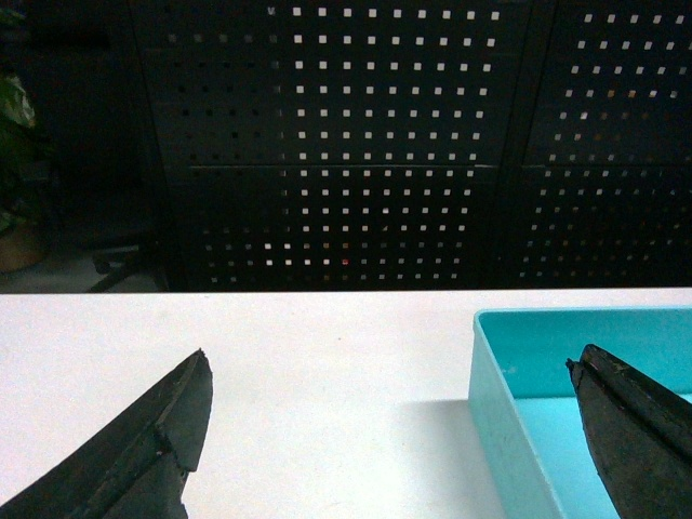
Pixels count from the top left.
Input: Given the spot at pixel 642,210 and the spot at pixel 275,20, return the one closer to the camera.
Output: the spot at pixel 275,20
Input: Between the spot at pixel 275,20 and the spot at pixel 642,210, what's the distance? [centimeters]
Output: 76.2 centimeters
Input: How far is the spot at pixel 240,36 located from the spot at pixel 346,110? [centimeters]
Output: 19.2 centimeters
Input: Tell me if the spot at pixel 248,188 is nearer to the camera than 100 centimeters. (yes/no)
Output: yes
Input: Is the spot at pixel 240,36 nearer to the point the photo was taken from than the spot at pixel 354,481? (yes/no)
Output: no
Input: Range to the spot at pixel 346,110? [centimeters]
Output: 71.8 centimeters
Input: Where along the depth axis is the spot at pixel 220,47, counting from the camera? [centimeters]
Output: 66.0 centimeters
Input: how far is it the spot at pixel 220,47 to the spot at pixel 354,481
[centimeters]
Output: 62.9 centimeters
